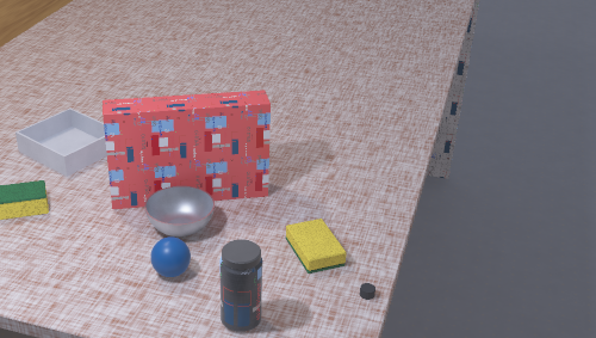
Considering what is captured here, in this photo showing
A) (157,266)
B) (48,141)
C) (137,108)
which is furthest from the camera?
(48,141)

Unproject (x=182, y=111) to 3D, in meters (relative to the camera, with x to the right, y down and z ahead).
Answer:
(-0.205, -0.102, 1.401)

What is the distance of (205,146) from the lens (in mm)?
1447

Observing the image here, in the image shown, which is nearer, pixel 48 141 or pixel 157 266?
pixel 157 266

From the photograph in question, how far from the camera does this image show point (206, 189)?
149.6cm

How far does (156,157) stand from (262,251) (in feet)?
0.86

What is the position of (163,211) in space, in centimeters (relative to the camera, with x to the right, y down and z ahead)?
(-24.9, 7.9, 145.1)

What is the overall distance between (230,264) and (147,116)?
1.243ft

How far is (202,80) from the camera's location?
6.467ft

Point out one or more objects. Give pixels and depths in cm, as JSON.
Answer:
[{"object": "sponge", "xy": [315, 246], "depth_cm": 135.5}, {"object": "bowl", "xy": [179, 210], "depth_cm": 146.3}, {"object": "ball", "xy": [171, 257], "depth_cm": 127.3}]

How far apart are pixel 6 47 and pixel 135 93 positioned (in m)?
0.47

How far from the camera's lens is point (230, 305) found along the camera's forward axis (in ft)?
3.86

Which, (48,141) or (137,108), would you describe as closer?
(137,108)

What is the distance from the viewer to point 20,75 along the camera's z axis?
1.95 meters

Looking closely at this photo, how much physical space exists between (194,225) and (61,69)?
829 millimetres

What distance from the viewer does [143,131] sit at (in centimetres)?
140.4

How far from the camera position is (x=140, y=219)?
1.45 meters

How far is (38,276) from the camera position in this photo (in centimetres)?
129.8
